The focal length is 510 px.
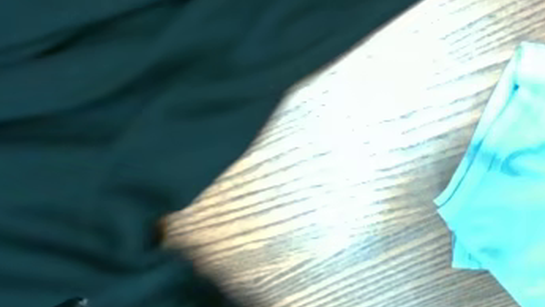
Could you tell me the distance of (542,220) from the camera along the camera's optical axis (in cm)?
27.4

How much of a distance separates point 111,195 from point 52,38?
0.110m

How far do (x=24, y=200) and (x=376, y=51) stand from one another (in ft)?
0.837

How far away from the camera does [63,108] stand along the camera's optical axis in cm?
35.6

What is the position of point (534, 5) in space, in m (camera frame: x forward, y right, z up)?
(0.269, 0.147, 0.083)

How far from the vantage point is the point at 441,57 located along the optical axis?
0.286 metres

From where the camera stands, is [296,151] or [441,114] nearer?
[441,114]

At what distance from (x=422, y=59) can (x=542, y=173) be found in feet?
0.309

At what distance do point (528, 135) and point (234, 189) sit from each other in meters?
0.180

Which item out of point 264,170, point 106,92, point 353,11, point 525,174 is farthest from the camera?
point 106,92

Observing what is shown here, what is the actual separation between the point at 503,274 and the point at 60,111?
0.297m

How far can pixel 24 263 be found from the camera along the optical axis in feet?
1.215

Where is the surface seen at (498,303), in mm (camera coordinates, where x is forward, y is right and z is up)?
(285, 131, -87)

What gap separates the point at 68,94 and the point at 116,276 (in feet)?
0.402

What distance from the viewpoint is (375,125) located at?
300mm

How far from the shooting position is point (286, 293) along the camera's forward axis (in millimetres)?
324

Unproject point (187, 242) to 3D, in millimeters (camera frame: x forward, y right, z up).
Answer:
(342, -53, -57)

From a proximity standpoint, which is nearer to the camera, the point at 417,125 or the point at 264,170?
the point at 417,125

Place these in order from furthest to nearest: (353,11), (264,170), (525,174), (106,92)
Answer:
(106,92) → (264,170) → (353,11) → (525,174)

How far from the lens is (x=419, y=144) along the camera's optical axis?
29.3 centimetres

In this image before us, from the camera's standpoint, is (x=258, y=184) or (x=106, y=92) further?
(x=106, y=92)

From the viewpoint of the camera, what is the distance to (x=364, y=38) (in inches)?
11.79

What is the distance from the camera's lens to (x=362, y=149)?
0.304m
